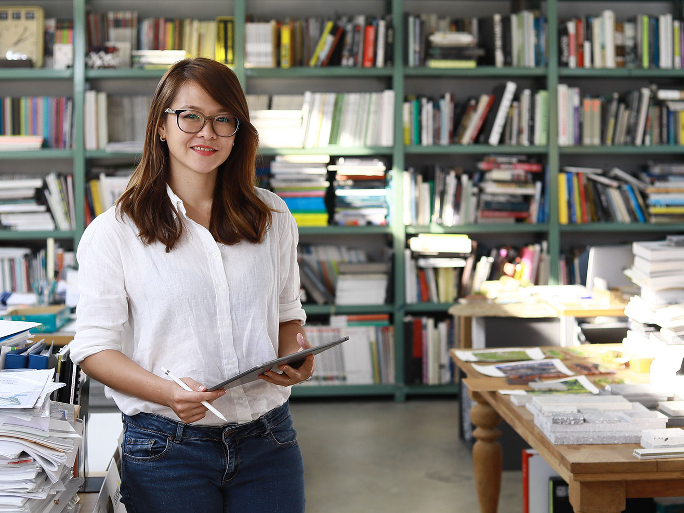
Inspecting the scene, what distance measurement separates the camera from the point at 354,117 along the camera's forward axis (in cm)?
433

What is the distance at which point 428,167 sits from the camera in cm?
451

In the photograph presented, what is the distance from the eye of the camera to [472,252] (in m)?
4.46

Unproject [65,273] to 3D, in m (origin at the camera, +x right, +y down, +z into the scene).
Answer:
(-1.55, 0.09, 4.13)

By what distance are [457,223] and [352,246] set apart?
0.70 m

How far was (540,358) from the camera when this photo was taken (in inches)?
99.7

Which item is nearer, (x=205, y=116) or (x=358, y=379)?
(x=205, y=116)

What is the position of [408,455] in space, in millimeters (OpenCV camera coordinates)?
(321, 956, 3534)

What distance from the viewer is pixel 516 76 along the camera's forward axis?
4583 mm

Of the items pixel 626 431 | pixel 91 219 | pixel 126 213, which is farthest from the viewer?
pixel 91 219

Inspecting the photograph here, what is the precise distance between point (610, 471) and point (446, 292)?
9.32 ft

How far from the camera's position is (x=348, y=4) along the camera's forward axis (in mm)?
4621

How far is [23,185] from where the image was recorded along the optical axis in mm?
4173

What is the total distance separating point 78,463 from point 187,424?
0.38 meters

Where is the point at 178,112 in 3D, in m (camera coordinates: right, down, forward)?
(-0.30, -0.26, 1.33)

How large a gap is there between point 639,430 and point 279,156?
2.99 m

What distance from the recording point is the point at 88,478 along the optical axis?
5.22 ft

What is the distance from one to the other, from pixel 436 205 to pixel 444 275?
42 cm

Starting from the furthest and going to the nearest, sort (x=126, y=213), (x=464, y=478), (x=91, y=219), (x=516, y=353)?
(x=91, y=219) → (x=464, y=478) → (x=516, y=353) → (x=126, y=213)

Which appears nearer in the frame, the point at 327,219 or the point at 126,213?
the point at 126,213

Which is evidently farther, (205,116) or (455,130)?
(455,130)

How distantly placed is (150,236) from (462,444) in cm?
273

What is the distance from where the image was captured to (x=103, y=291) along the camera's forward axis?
1.27m
